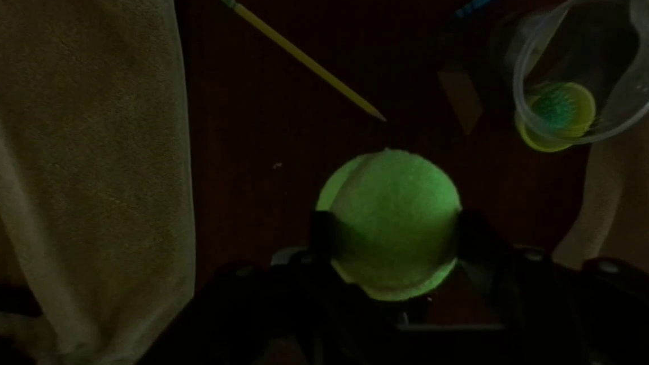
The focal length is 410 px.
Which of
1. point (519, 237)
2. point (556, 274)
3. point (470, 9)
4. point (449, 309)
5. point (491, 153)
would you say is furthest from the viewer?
point (449, 309)

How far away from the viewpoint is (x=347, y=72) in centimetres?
36.3

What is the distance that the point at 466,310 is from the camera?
493mm

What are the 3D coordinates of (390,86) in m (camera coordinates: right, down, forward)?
(0.059, -0.086, 0.368)

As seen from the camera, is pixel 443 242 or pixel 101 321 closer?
pixel 443 242

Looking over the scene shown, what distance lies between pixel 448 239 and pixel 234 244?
0.328m

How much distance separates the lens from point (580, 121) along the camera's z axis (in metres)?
0.351

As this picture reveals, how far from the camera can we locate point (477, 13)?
1.112 ft

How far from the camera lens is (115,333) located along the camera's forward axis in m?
0.468

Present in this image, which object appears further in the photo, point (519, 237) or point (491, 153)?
point (519, 237)

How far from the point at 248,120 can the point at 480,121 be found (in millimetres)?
214

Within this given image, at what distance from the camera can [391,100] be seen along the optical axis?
37.4 centimetres

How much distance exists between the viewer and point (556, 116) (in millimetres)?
350

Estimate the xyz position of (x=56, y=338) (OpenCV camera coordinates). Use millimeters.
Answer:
(-302, 176, 467)

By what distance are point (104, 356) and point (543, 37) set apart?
539mm

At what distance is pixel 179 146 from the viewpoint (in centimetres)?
38.5

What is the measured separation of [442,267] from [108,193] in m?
0.353

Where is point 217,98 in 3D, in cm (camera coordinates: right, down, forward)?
(-9.7, -7.6, 37.4)

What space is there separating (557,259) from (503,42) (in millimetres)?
255

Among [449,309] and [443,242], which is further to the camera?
[449,309]

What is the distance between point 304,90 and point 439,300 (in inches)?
11.54

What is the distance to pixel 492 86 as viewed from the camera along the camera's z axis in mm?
368

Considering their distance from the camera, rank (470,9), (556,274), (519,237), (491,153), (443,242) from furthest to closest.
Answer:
(519,237) > (491,153) > (470,9) > (443,242) > (556,274)
